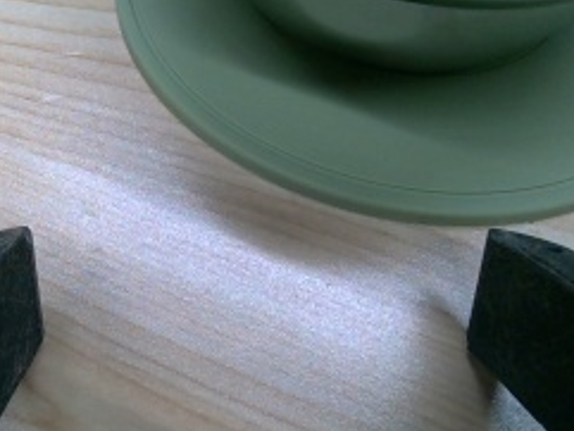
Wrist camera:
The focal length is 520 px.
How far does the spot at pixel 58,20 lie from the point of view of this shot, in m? Roughly 0.134 meters.
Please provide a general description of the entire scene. A green plate with a green, rounded, bowl-like item on it rests on a light wooden surface, and both are cut off by the top of the photo. Two dark gripper fingers appear at the left and right edges. A brighter patch of light falls on the wood in front of the plate.
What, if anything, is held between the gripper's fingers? Nothing
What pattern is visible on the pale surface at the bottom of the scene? The surface shows streaks of light wood grain.
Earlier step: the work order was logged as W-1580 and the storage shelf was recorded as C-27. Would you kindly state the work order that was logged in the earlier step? The work order was logged as W-1580.
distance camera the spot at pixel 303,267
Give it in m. Roughly 0.108 meters.
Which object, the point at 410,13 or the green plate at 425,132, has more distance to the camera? The green plate.
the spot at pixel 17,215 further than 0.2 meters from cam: Nope.
